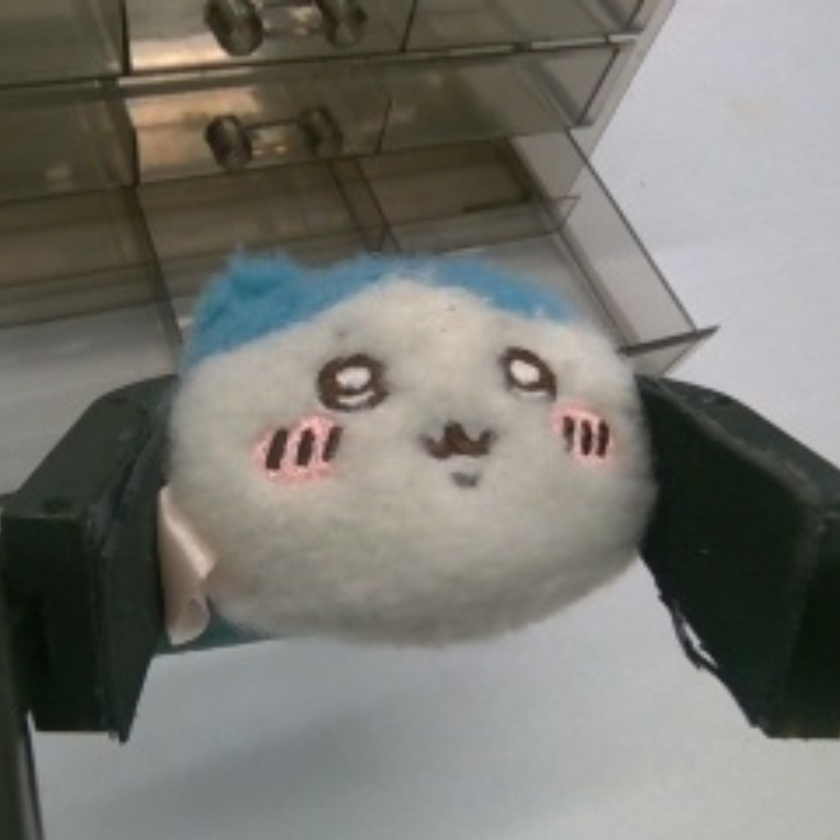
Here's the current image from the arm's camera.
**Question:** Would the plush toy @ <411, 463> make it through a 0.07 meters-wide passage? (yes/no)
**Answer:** Yes.

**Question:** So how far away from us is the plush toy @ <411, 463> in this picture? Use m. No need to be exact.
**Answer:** About 0.07 meters.

